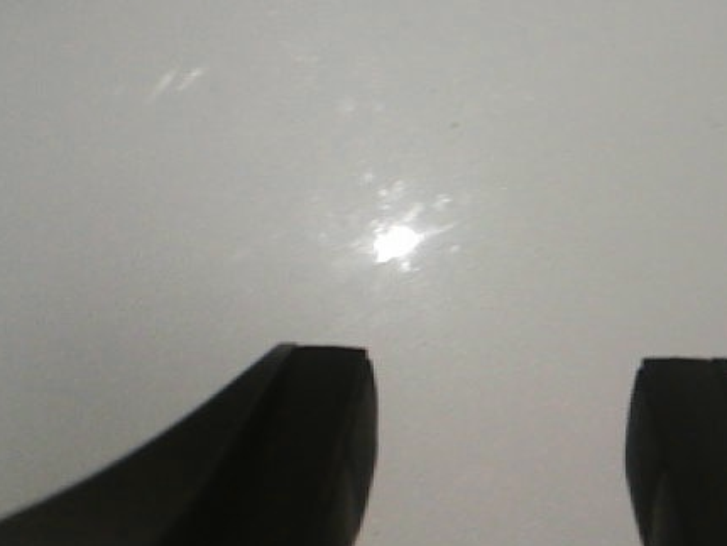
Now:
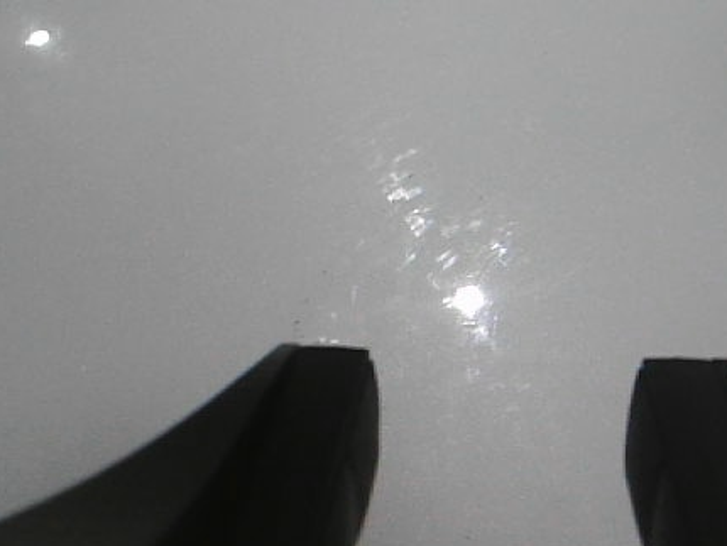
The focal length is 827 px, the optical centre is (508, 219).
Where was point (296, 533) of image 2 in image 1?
on the gripper
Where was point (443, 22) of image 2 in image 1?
[327, 301]
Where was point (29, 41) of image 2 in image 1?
out of view
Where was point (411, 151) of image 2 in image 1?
hidden
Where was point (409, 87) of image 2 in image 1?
hidden
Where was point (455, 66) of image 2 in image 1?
hidden
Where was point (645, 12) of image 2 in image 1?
[530, 276]
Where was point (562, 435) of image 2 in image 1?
out of view
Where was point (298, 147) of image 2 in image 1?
hidden
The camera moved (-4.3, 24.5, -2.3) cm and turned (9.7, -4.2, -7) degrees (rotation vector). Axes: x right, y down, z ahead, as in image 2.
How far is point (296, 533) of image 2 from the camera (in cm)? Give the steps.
In image 1: it moves with the camera, so can't triangulate
Depth ≈ 8.2 cm
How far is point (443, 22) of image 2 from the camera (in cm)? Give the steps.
In image 1: (327, 301)
Lens distortion: small
With the camera's turn undone = (327, 301) rotated by (-9.7, 4.2, 7) degrees = (368, 424)
Shift in y = 424 − 22 = 402 px
Pixels from centre = 424 − 219 = 205 px
Depth = (focal length × move down − pixels from centre × move ahead) / shift = (827 × 24.5 − 205 × (-2.3)) / 402 = (20261.5 − (-471.5)) / 402 = 20733 / 402 = 51.6 cm
